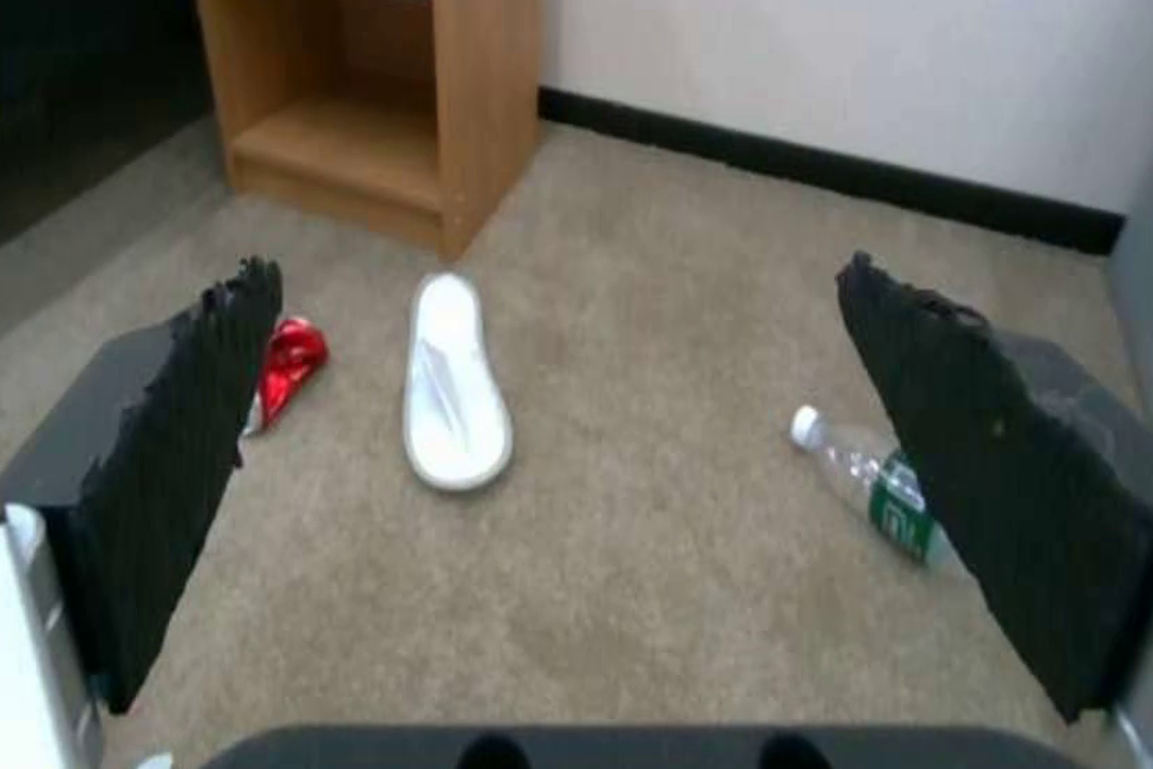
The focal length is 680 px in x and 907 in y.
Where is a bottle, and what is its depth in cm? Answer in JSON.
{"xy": [869, 471], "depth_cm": 62.1}
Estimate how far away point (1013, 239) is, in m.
0.948
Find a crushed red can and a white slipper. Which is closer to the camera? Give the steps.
Crushed red can: at (295, 351), depth ≈ 74.9 cm
White slipper: at (458, 423), depth ≈ 67.4 cm
Comparison: 67.4 < 74.9
Closer: white slipper
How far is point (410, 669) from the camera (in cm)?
53.7
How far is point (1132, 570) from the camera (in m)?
0.071
